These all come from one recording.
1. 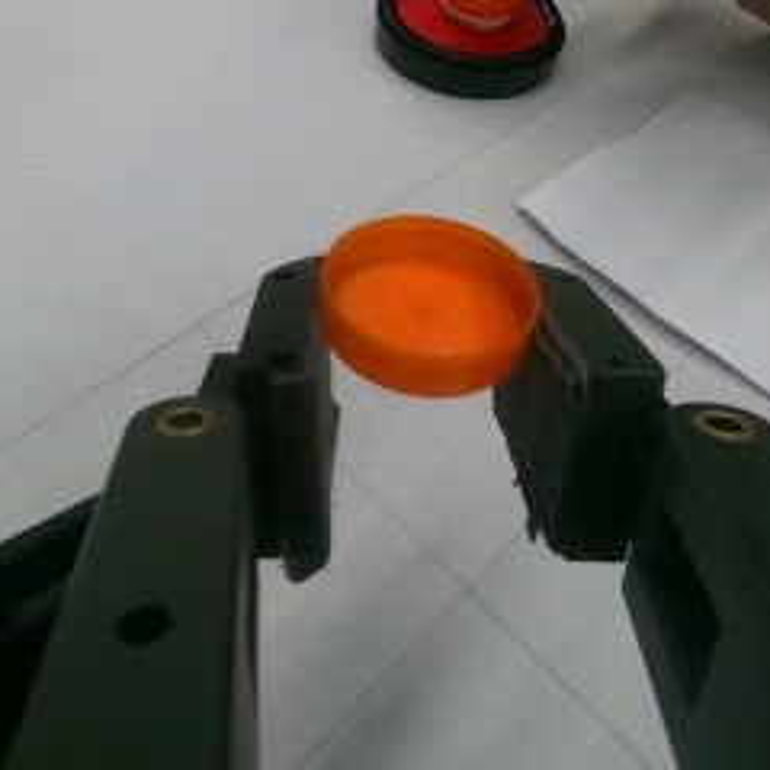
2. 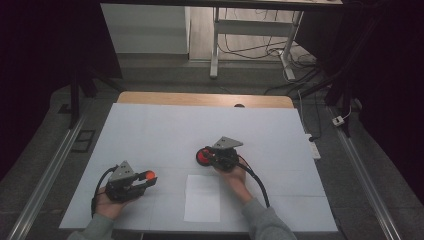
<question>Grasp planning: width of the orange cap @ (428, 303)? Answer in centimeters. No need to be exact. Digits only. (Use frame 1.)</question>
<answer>3</answer>
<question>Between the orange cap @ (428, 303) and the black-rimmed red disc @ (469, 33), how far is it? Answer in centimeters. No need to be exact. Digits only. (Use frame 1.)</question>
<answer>18</answer>
